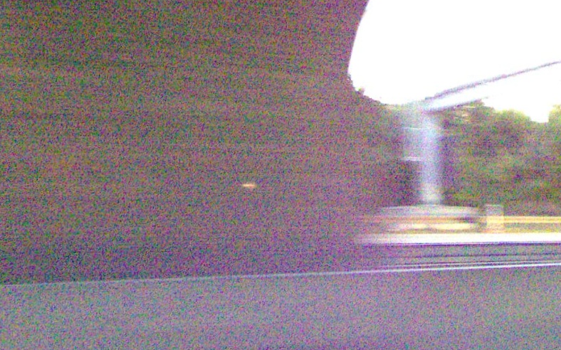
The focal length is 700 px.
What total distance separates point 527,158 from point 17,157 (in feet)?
118

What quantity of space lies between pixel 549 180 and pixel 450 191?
664cm

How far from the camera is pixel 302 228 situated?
801 centimetres

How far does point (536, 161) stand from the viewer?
4009 cm

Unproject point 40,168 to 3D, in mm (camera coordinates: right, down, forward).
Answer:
(-2232, -47, 7332)

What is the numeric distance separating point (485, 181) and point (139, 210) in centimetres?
3373

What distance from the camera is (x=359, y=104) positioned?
839cm

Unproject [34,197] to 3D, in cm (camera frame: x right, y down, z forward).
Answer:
(-227, 21, 725)

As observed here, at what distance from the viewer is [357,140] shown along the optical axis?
8.44 metres

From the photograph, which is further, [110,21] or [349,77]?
[349,77]

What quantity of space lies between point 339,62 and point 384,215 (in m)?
1.82

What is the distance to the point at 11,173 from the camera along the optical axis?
7.25 meters

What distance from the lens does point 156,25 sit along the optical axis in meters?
7.64

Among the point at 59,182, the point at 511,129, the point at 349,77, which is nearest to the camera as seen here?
the point at 59,182

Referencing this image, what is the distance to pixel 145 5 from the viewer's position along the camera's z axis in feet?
25.0

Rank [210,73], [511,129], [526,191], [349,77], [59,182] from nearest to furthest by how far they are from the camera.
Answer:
[59,182] → [210,73] → [349,77] → [526,191] → [511,129]

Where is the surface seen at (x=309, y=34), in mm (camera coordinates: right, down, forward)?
(354, -1534, 8110)

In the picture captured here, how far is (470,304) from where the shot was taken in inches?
223

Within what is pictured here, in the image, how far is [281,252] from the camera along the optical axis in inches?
313

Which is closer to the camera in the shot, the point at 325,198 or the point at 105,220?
the point at 105,220

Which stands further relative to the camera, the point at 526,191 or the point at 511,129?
the point at 511,129

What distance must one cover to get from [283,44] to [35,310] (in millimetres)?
4368

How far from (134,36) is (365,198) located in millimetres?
3028
